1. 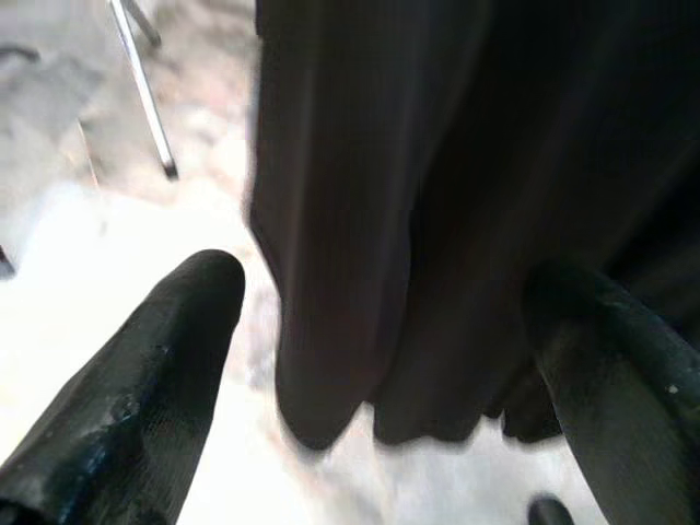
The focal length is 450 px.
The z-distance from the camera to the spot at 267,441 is 695 mm.
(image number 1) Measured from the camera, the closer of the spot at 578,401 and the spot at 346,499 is the spot at 578,401.
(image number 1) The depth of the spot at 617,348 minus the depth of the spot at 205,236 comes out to -792 mm.
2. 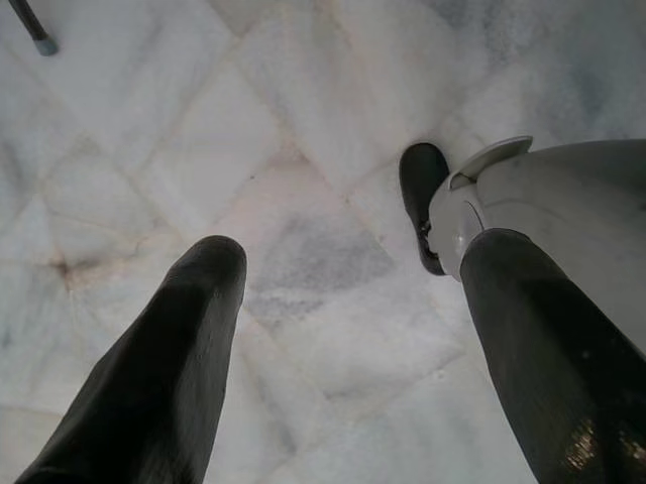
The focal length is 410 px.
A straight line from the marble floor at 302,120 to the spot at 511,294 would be 531 mm long.
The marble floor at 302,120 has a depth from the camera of 573 mm.
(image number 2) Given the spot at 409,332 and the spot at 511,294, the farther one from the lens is the spot at 409,332.
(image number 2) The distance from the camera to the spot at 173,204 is 622 mm.
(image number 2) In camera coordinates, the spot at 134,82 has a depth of 590 mm.
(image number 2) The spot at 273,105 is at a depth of 573 mm.
